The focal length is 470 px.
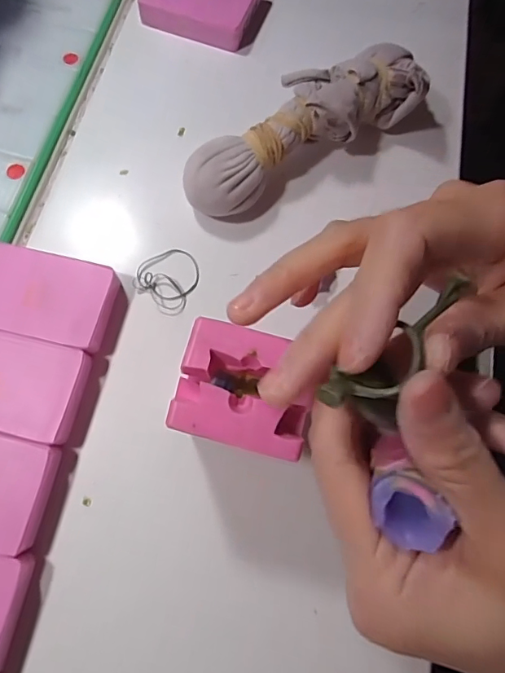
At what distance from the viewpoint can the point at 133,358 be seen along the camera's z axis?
259 mm

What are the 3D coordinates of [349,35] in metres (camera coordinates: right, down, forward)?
(0.072, -0.234, 0.323)

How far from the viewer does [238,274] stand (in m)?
0.272

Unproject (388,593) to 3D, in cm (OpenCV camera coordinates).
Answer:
(3.6, 6.7, 14.8)

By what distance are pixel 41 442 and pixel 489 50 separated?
2.707 feet

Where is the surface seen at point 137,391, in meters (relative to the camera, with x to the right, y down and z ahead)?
(-0.065, 0.024, 0.256)

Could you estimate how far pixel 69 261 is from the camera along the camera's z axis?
0.808 ft

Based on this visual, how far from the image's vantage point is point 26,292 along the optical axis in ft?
0.789

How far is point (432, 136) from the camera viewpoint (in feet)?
0.989

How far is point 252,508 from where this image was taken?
0.250 metres

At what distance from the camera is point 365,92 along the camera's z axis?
10.34 inches

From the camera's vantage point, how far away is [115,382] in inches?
10.06

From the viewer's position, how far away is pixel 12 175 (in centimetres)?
26.5

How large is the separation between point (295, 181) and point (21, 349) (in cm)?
18.9
